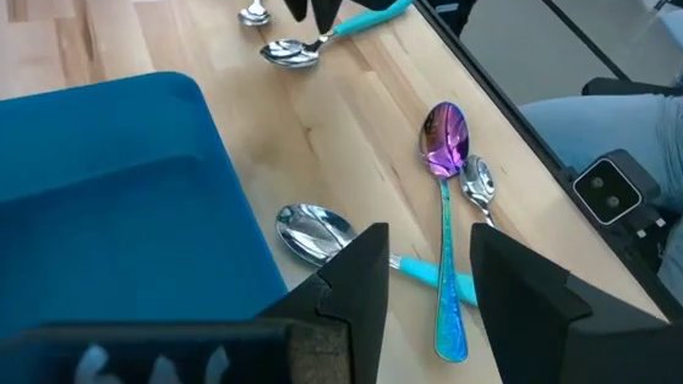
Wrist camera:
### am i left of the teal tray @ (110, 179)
nope

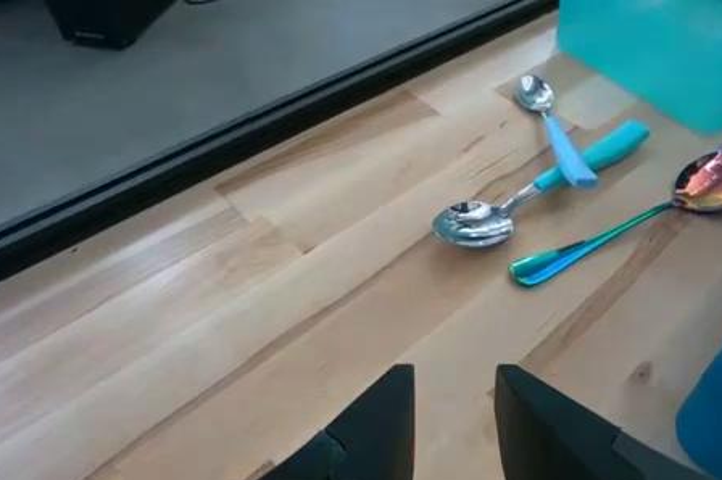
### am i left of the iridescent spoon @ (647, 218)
yep

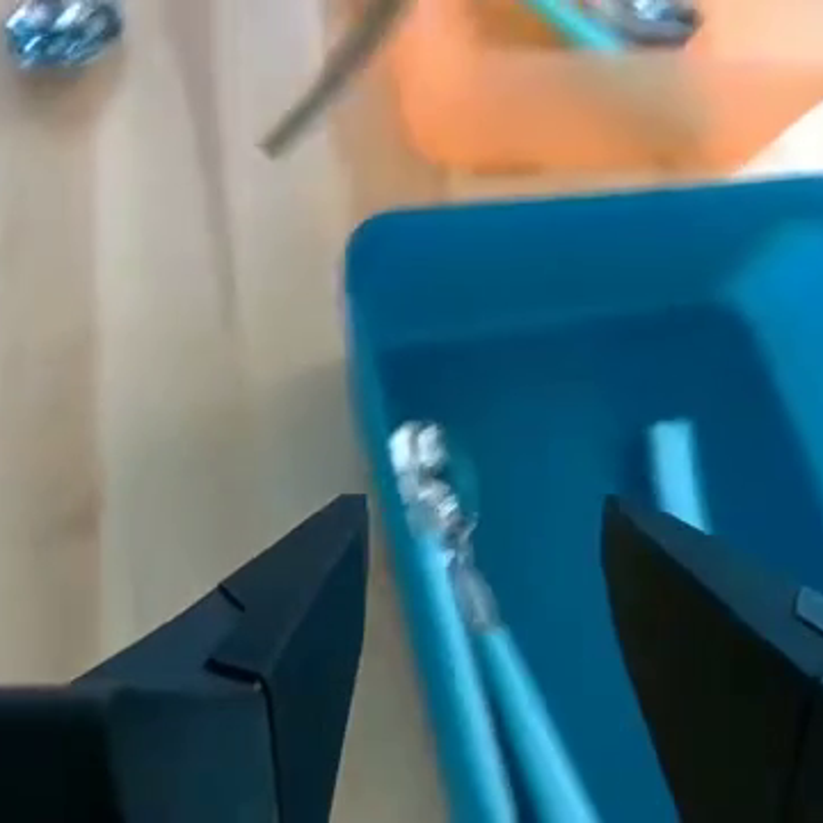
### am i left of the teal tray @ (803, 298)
yep

